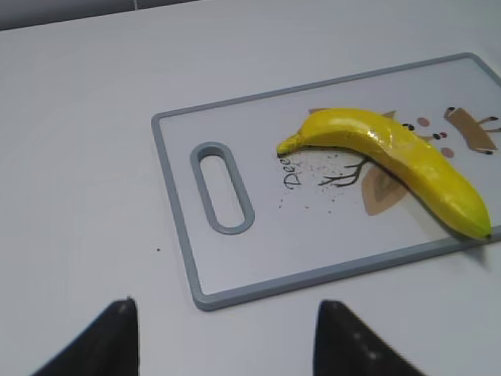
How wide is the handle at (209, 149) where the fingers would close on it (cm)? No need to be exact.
Somewhere near 4 centimetres.
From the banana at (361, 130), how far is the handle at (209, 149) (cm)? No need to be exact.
I get 14 centimetres.
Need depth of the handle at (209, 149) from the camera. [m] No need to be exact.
Looks like 0.48 metres.
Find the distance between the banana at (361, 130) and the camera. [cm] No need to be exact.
Maybe 44 centimetres.
